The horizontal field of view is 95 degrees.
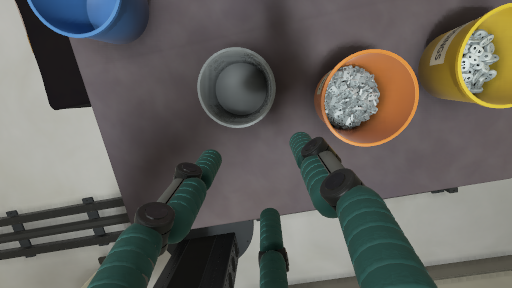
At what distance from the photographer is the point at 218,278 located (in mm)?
784

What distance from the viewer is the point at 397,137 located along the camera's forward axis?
0.430m

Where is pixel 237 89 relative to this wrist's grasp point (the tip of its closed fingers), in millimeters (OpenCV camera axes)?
(-36, -123, 255)

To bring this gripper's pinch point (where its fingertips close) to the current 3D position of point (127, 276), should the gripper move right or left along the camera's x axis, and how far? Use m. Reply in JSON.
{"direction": "left", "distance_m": 0.040}

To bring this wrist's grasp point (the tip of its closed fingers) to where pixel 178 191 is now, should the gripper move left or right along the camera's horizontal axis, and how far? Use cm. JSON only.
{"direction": "left", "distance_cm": 4.1}

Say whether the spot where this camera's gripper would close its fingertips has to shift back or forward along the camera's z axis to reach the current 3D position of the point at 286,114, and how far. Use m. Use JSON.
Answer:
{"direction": "forward", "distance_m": 0.263}

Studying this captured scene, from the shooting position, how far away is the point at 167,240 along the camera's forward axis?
0.096 m

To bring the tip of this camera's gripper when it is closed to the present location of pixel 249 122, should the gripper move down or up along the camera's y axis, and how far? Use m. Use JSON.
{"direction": "up", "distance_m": 0.059}

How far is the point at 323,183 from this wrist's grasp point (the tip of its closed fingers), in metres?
0.078

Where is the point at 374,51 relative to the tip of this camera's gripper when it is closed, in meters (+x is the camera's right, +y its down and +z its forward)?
(0.151, -0.147, 0.142)

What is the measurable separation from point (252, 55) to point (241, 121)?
10.2 cm

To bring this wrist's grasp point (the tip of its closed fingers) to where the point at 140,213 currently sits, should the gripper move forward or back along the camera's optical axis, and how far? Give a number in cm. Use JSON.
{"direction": "back", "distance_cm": 7.4}

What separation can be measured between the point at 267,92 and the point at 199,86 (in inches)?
4.74

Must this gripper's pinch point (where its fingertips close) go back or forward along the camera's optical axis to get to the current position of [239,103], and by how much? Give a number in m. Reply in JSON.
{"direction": "forward", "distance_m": 0.260}

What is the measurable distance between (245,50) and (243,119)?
0.110 m

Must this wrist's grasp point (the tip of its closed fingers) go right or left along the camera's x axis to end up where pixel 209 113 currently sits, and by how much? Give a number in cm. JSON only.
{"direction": "left", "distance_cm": 7.3}

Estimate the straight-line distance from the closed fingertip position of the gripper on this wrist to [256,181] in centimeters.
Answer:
29.5

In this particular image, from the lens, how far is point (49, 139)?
1243 mm

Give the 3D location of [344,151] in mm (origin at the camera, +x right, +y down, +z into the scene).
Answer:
(165, 14, 438)

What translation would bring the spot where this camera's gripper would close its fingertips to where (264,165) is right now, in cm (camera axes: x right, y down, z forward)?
(1.3, 1.5, 28.5)
